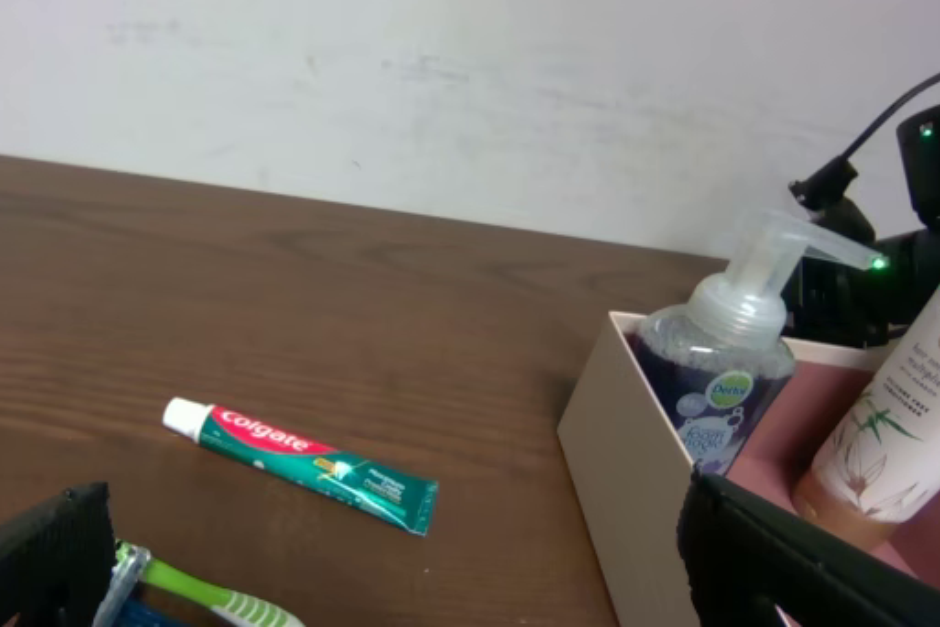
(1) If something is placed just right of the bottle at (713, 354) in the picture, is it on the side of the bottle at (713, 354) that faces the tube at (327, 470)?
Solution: no
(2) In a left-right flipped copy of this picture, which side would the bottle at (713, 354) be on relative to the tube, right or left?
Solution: left
